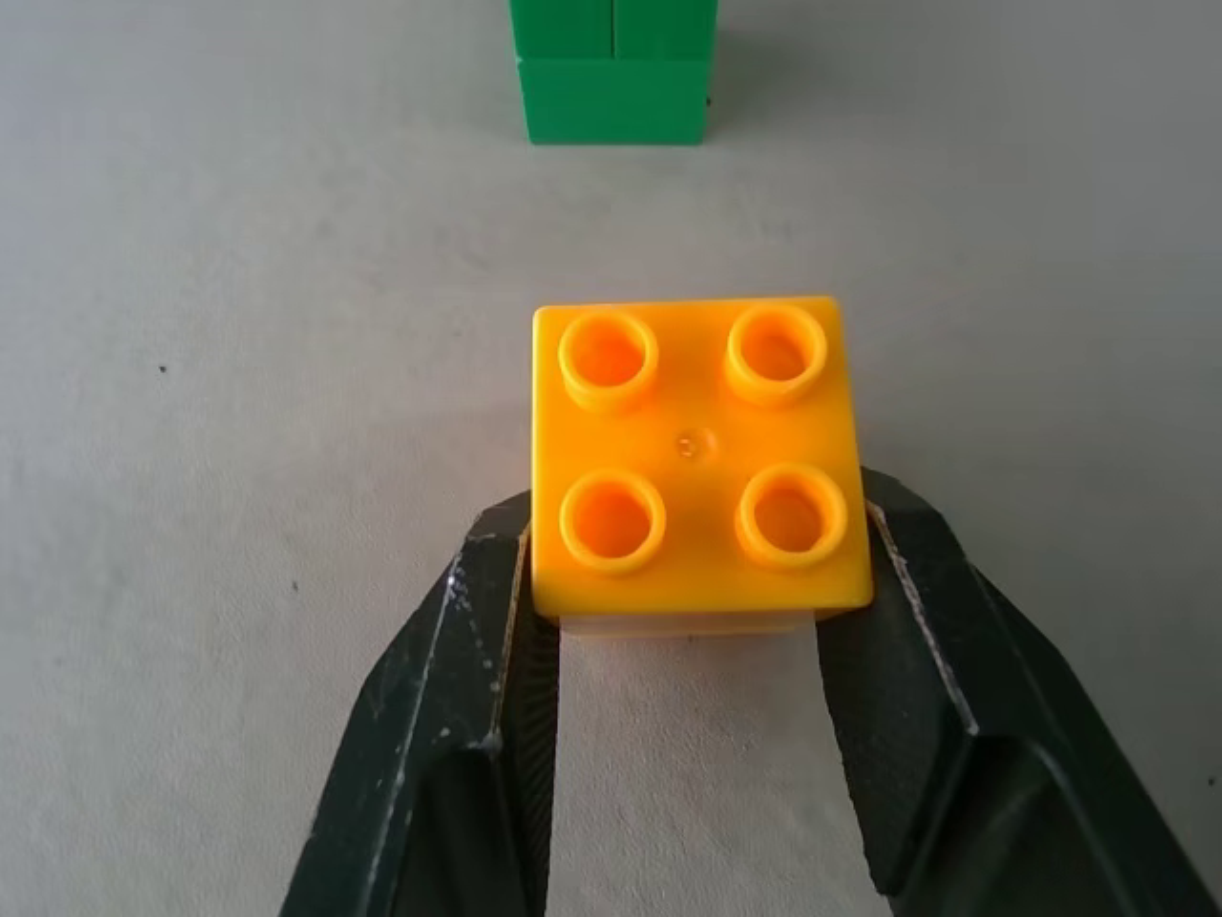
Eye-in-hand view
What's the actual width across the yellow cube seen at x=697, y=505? The width of the yellow cube seen at x=697, y=505 is 1.3 inches.
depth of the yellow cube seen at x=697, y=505 In this image, the depth of the yellow cube seen at x=697, y=505 is roughly 3.0 inches.
